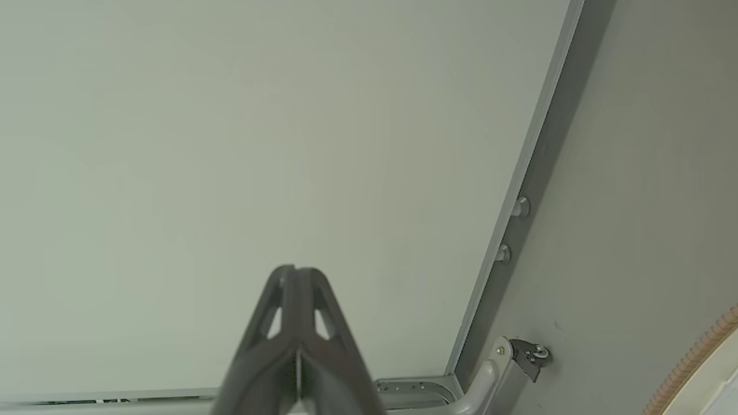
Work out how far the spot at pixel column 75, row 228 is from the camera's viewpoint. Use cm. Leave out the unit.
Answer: 62.6
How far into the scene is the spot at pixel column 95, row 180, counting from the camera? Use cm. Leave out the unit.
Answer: 60.4
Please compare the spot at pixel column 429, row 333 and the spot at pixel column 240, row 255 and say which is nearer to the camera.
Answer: spot at pixel column 240, row 255
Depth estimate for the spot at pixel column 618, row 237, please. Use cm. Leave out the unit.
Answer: 66.3
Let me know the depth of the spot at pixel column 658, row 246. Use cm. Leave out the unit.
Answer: 60.4
